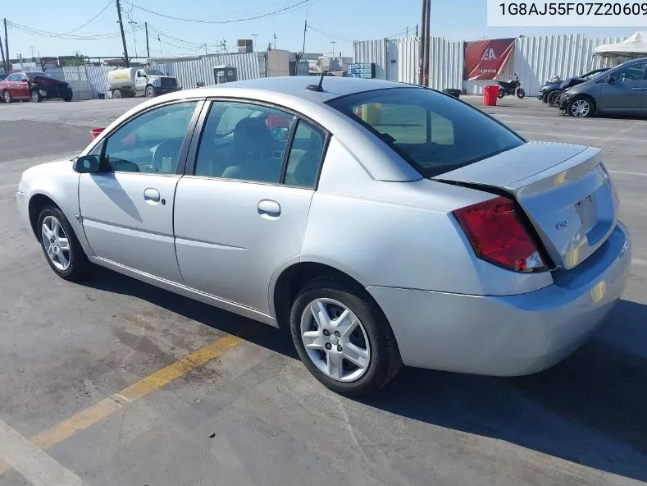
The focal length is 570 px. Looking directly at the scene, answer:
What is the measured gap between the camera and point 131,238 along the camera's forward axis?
3928mm

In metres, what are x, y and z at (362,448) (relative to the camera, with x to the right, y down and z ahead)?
(0.18, 0.97, 2.69)

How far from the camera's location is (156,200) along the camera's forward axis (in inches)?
145

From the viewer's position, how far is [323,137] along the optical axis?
300cm

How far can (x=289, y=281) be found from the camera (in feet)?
10.4

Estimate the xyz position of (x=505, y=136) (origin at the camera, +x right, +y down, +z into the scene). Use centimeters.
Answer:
(112, -65, 349)

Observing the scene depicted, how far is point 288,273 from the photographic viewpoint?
10.2 feet

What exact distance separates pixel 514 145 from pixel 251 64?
38.1 m

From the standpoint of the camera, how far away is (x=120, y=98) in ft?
128

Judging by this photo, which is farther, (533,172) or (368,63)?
(368,63)

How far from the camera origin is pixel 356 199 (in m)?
2.76

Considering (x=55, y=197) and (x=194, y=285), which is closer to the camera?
(x=194, y=285)

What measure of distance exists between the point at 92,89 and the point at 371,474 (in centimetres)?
4943

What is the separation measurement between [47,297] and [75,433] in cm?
200

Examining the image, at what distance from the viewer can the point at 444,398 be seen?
3.06 m

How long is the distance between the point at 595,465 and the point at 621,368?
0.92 meters

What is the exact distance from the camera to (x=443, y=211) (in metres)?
2.49

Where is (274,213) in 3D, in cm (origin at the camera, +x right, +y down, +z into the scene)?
(-26, -16, 306)

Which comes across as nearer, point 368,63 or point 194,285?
point 194,285

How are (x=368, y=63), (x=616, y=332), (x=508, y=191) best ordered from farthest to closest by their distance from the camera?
(x=368, y=63) > (x=616, y=332) > (x=508, y=191)

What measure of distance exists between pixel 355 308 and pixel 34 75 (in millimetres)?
36768

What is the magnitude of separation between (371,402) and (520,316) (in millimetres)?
1014

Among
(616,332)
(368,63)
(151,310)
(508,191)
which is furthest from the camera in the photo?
(368,63)
